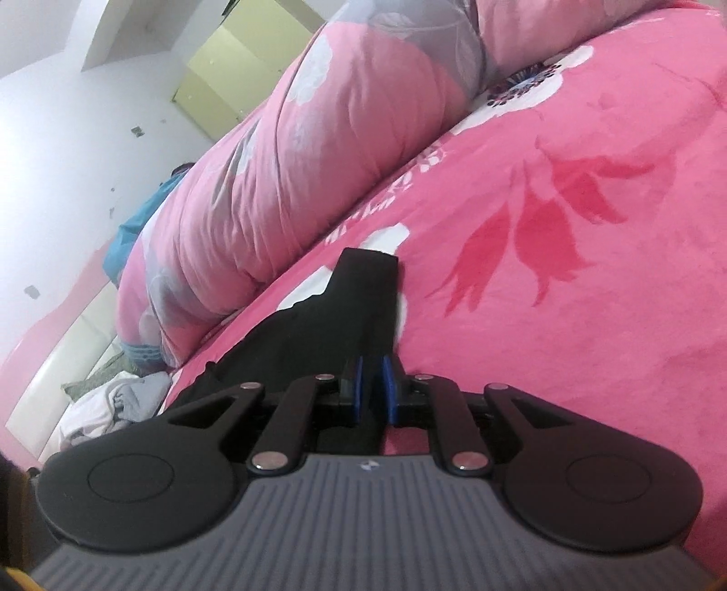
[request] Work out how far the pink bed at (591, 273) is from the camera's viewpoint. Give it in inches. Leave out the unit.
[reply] 4.7
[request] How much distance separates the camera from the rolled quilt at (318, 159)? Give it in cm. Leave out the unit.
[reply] 39.5
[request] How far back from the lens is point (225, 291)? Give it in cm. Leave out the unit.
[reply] 52.3
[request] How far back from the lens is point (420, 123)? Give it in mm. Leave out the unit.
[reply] 389
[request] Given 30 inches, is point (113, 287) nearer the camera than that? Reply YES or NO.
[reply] NO
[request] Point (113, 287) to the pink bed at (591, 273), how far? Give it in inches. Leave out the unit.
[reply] 65.3
